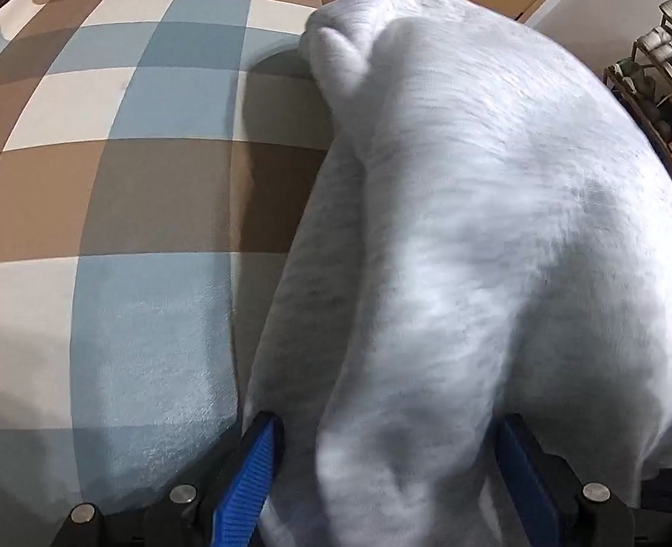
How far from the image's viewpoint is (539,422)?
0.352 feet

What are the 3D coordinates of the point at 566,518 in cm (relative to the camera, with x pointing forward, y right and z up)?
(6.0, 5.1, -5.5)

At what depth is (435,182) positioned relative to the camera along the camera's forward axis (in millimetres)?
105

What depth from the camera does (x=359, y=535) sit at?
0.305 feet

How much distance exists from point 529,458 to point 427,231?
0.072m

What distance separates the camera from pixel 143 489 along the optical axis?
102 millimetres

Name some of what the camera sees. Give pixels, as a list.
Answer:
- light grey sweatshirt [509,245]

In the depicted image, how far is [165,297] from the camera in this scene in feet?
0.439

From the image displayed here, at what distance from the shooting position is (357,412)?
10.0 cm

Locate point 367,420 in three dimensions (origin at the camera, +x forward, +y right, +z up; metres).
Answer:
(0.100, 0.008, -0.041)

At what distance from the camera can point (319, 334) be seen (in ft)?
0.404

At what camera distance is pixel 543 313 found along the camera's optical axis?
10.6 cm
